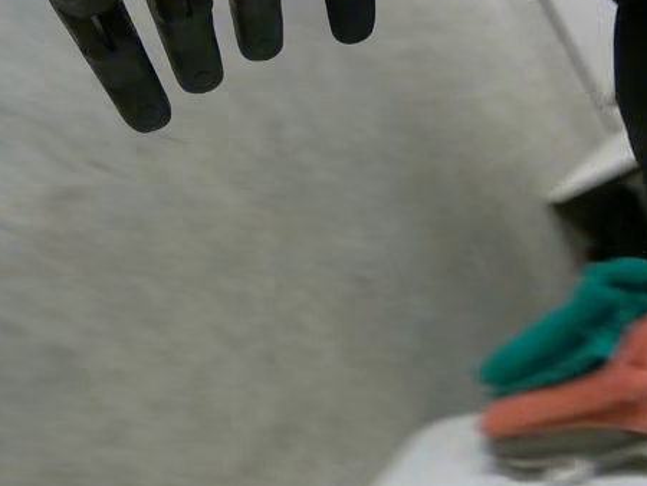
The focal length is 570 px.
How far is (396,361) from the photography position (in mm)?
983

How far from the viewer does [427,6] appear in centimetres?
162.6

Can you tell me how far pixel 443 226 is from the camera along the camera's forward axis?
1.247 metres

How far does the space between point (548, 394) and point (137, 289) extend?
1.654 feet

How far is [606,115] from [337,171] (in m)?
1.825

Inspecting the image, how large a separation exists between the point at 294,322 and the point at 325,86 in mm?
524

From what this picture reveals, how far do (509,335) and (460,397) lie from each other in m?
0.274

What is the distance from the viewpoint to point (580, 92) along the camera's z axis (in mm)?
2319

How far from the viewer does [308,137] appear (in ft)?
3.475

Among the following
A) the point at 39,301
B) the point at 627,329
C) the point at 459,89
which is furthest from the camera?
the point at 459,89

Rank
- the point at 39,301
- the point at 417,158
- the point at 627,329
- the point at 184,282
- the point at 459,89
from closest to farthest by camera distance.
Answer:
the point at 627,329
the point at 39,301
the point at 184,282
the point at 417,158
the point at 459,89

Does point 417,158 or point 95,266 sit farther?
point 417,158

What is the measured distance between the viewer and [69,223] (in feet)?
2.317

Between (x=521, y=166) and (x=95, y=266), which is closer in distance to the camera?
(x=95, y=266)

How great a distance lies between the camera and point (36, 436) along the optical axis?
1.952 feet

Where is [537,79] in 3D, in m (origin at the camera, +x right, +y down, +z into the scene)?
(0.781, -0.597, 2.018)

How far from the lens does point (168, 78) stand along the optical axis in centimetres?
89.3

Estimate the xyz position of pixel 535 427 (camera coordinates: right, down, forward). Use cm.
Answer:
(22.8, 19.9, 58.5)

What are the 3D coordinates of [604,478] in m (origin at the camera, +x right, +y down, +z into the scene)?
(0.283, 0.237, 0.540)

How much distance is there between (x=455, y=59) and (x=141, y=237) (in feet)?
3.836

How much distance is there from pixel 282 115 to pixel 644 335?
2.326 feet

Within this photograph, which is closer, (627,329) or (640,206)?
(627,329)

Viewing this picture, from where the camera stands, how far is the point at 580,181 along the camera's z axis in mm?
1664
